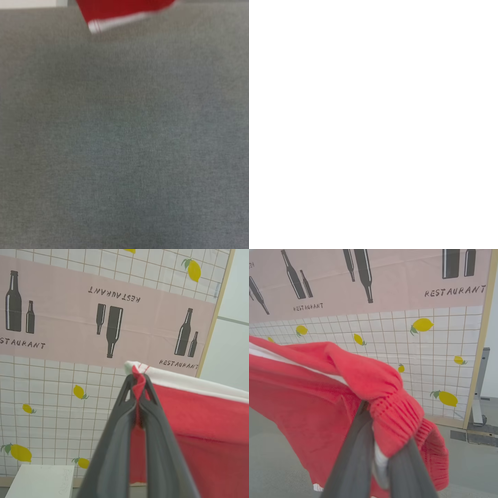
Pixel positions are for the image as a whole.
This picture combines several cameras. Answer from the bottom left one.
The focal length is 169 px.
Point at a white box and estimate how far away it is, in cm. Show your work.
Pixel: (42, 482)
Edge pixels: (13, 481), (73, 481)
Span in pixels = 73 − 13 = 60 px
Real span ≈ 22.4 cm
Distance = focal length × real span ÷ span in pixels = 169 × 22.4 ÷ 60 = 63.1 cm
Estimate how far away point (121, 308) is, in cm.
57.9
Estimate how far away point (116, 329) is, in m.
0.596
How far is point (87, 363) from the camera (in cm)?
61.1
